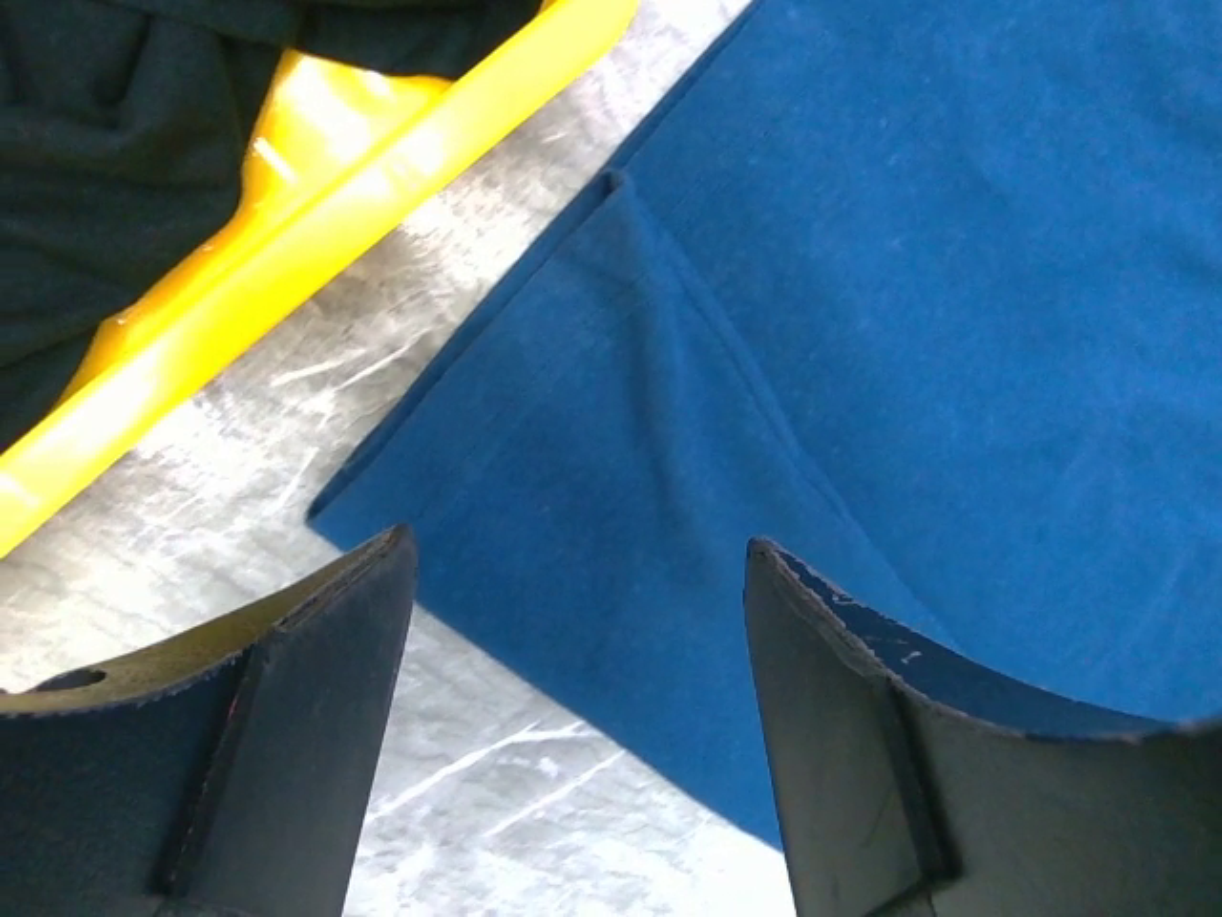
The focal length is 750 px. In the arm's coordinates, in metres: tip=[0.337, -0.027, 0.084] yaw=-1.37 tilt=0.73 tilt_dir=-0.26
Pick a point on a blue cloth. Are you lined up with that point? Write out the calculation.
Blue cloth: at (875, 310)
Where the gripper would land if it went straight down: (499, 470)
Offset right in the picture ≈ 0.123 m
Offset up in the picture ≈ 0.044 m
Picture right, in the arm's axes = (cos(yaw), sin(yaw)) = (cos(-1.37), sin(-1.37)) = (0.199, -0.980)
Picture up, in the arm's axes = (-sin(yaw), cos(yaw)) = (0.980, 0.199)
Move = offset right × picture right + offset up × picture up = 0.123 × (0.199, -0.980) + 0.044 × (0.980, 0.199) = (0.068, -0.112) m
New position = tip + move = (0.337, -0.027) + (0.068, -0.112) = (0.405, -0.139) m
Distance to move = √(0.068² + (-0.112)²) = 0.131 m
Lined up (within 0.02 m)? 0.131 ≥ 0.02, so no
